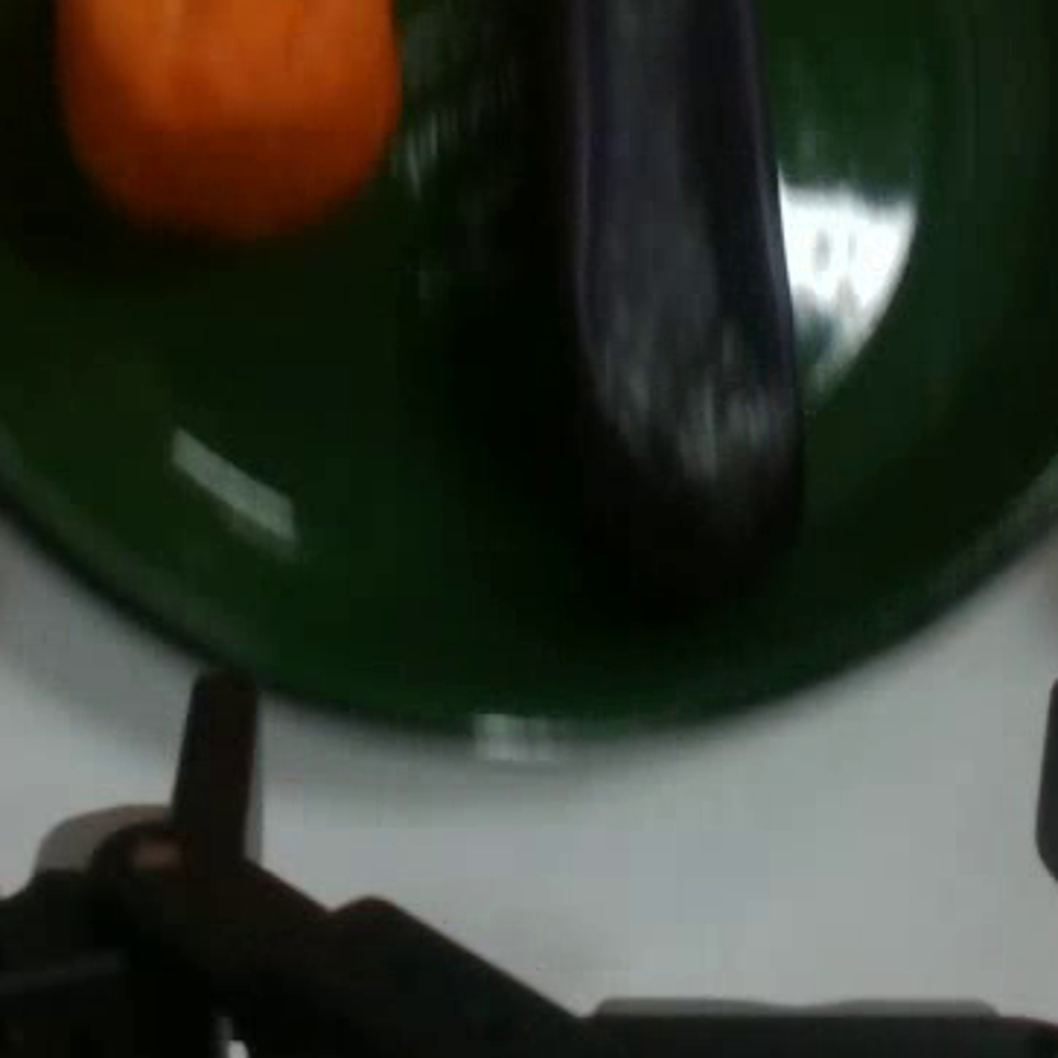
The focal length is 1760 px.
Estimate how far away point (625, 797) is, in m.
0.276
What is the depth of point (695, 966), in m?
0.272
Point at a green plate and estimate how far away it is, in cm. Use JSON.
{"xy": [281, 447], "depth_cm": 28.6}
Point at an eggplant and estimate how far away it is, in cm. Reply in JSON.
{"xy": [677, 287], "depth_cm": 26.6}
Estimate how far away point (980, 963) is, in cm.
27.8
